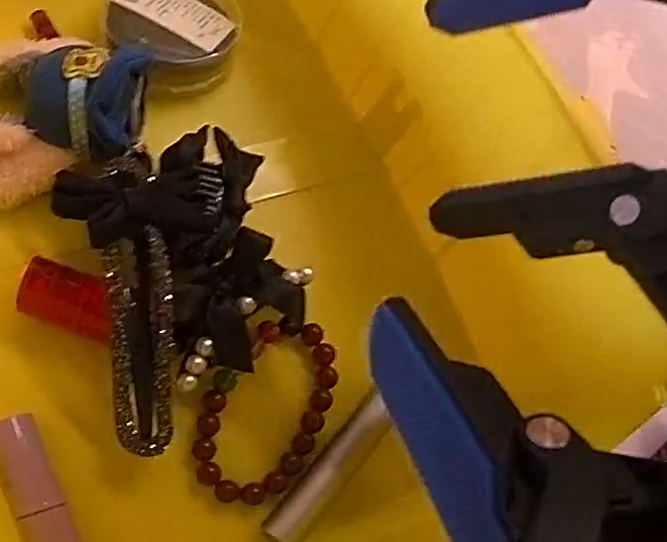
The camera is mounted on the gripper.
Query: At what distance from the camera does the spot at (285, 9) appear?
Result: It's about 13.3 inches away.
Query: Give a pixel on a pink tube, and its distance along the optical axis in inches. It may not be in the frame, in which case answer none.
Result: (44, 507), 7.5 inches
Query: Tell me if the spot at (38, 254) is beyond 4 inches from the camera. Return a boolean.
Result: true
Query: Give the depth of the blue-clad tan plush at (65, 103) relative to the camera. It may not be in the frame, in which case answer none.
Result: It's roughly 8.6 inches from the lens.
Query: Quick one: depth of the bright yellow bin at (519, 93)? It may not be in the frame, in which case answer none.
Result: 8.8 inches, roughly.
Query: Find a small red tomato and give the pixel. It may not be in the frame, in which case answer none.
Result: none
